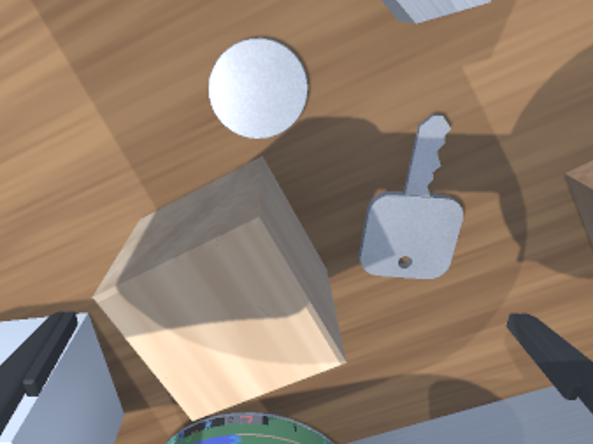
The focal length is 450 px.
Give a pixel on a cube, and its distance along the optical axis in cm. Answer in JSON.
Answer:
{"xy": [225, 293], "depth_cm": 9.1}

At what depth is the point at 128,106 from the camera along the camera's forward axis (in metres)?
0.111

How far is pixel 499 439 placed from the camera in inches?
6.74

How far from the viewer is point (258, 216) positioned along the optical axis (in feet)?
0.278

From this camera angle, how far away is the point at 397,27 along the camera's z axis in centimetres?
10.7

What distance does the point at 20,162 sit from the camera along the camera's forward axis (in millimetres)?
116

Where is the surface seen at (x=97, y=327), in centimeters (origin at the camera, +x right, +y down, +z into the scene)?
(-6.5, 3.4, 14.2)

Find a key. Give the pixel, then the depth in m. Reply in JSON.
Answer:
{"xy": [413, 216], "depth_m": 0.127}

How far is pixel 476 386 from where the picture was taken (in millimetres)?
159

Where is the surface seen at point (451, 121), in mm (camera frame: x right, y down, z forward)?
(39, -26, 119)

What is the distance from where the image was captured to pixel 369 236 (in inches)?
5.06

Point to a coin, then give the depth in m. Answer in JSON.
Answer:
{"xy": [258, 88], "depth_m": 0.110}

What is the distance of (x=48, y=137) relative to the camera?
0.373ft
